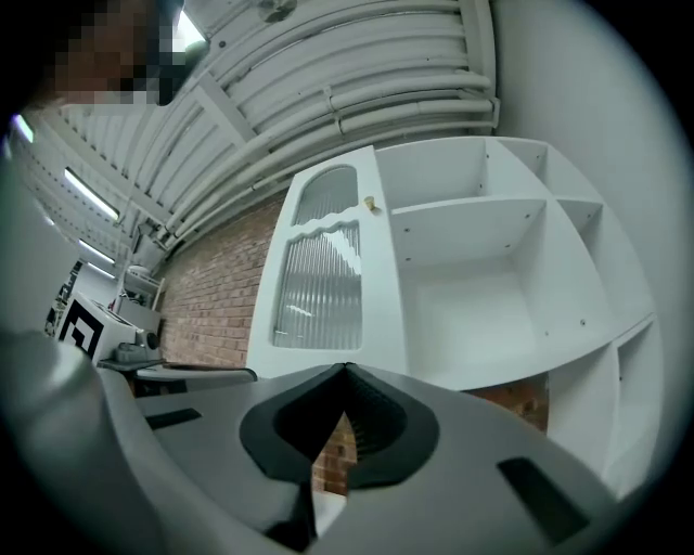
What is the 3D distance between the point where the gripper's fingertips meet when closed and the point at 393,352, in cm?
12.4

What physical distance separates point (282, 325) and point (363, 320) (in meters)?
0.163

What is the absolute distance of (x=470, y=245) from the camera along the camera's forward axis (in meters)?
0.384

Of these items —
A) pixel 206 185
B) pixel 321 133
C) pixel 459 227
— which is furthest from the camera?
pixel 206 185

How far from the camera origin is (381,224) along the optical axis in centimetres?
30.0

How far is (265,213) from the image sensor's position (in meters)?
1.158

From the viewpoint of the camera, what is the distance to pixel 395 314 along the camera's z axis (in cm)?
22.2

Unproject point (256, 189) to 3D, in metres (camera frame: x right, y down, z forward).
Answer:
(-0.762, -0.760, 1.156)

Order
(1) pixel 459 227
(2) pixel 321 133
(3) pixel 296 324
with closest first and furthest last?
(3) pixel 296 324
(1) pixel 459 227
(2) pixel 321 133

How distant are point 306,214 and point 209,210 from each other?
1.632 metres

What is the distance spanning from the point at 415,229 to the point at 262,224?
3.617 ft

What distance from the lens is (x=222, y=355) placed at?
724mm

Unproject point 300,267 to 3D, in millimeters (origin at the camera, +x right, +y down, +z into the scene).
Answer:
(-101, -28, 341)

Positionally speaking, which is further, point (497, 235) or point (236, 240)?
point (236, 240)

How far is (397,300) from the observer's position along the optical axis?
0.229m

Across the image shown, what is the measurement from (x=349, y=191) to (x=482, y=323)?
50.3 cm

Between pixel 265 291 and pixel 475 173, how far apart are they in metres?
0.789

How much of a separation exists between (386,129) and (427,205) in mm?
981

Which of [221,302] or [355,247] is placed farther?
[221,302]

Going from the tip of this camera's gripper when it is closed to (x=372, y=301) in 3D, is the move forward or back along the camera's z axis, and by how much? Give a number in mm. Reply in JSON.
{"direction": "forward", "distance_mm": 136}

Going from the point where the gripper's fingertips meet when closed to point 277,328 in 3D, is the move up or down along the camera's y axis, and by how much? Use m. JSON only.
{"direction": "down", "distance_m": 0.041}

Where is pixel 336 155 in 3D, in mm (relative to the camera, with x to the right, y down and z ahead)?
(-81, -877, 985)

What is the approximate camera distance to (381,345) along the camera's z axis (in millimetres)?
212

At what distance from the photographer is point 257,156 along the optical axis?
1.095 meters

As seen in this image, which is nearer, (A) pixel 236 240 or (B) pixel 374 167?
(B) pixel 374 167

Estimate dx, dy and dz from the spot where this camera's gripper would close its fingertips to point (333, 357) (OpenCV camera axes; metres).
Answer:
(-0.015, 0.060, 0.122)

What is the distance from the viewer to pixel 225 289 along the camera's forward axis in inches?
36.74
